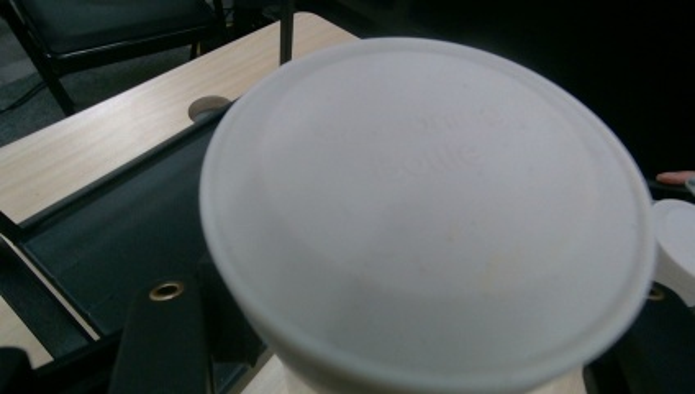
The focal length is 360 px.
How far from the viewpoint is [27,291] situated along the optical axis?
253 mm

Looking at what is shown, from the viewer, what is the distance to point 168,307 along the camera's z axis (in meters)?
0.074

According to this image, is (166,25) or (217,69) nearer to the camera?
(217,69)

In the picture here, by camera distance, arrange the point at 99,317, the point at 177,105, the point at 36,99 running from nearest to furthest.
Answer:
the point at 99,317, the point at 177,105, the point at 36,99

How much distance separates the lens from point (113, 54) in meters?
0.932

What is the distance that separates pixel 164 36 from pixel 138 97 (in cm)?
74.2

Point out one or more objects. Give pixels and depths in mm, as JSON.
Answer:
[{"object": "tray", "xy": [107, 222], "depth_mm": 293}]

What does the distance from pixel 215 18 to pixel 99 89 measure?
0.649 m

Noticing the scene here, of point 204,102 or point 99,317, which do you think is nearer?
point 99,317

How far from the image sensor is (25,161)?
0.316 metres

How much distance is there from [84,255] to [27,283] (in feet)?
0.123

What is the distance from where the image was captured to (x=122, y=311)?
0.255m

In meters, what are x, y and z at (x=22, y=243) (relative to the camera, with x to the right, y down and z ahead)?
(-0.249, 0.035, 0.270)

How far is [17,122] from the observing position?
1.201 meters

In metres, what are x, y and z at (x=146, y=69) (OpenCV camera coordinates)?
(-0.834, -0.529, 1.466)

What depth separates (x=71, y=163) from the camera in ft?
1.063

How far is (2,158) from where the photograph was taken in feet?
1.033

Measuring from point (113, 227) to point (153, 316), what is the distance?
268 mm
